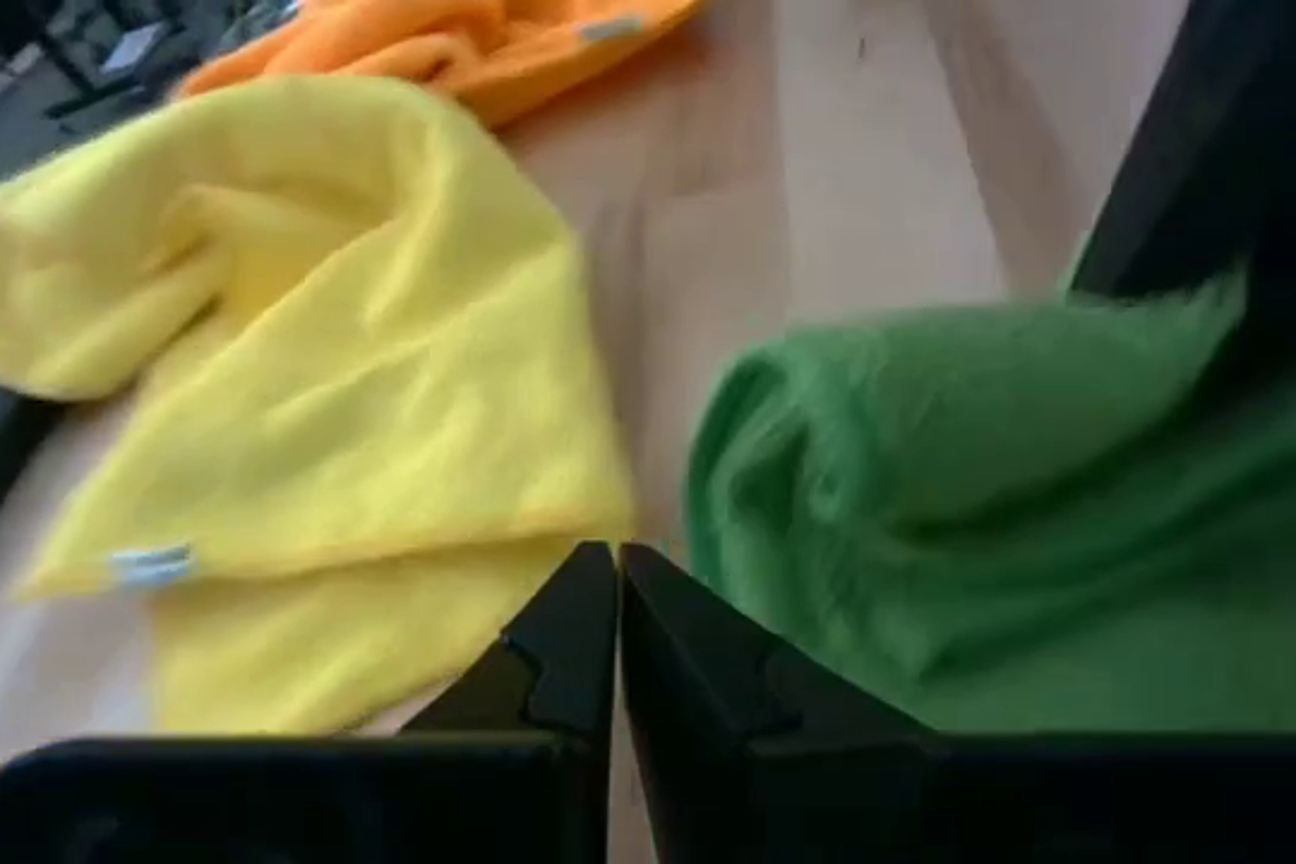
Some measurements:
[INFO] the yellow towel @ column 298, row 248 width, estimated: 0.140 metres
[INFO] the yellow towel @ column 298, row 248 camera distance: 0.252 metres
